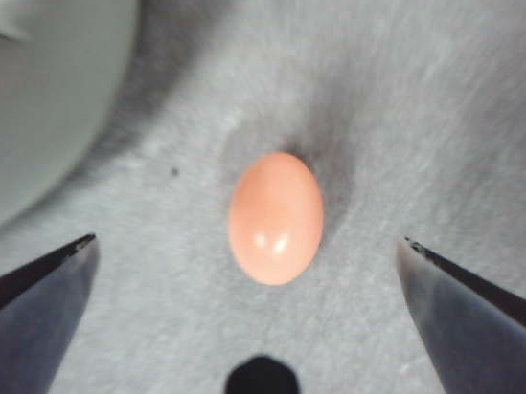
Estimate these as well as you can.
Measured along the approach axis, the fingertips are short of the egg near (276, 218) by 46 mm.
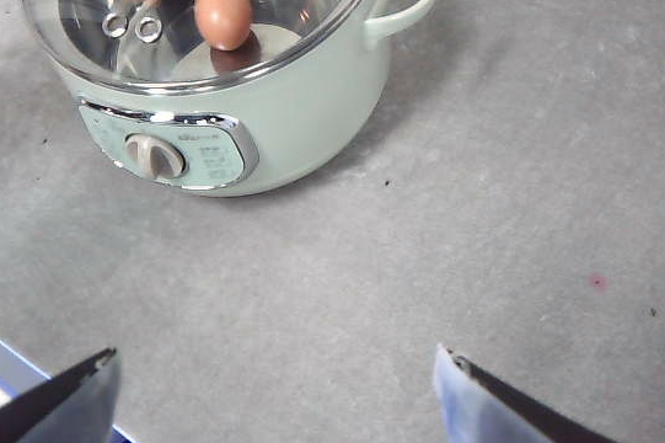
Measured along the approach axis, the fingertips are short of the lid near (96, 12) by 317 mm.
